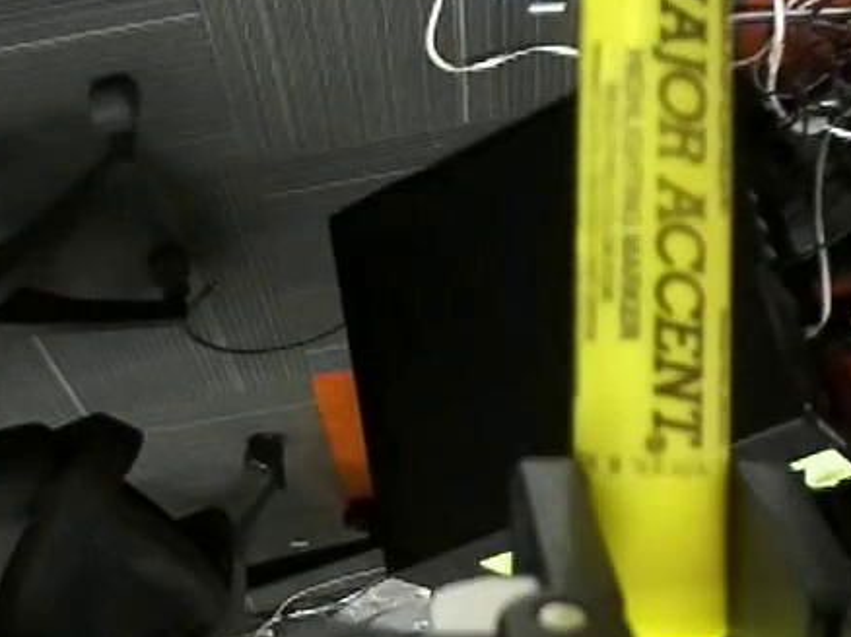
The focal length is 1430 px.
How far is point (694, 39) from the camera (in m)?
0.17
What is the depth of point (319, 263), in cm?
205.0
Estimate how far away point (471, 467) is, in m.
1.69
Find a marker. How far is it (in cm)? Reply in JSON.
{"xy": [657, 144], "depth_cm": 16.4}
